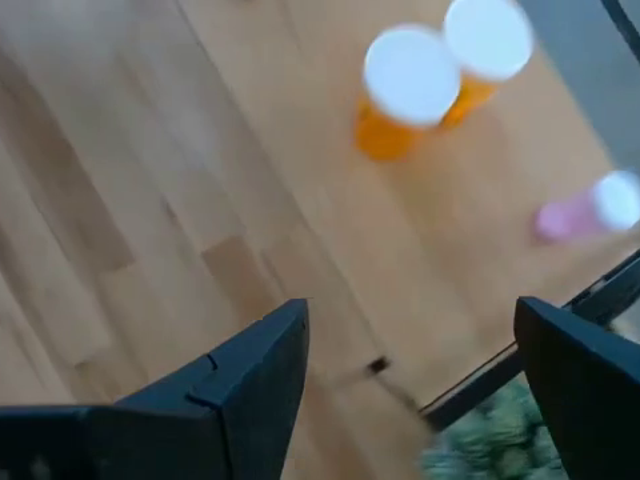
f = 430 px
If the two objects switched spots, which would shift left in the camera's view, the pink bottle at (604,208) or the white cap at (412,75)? The pink bottle
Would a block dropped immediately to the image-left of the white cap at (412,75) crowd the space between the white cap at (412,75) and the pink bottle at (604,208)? No
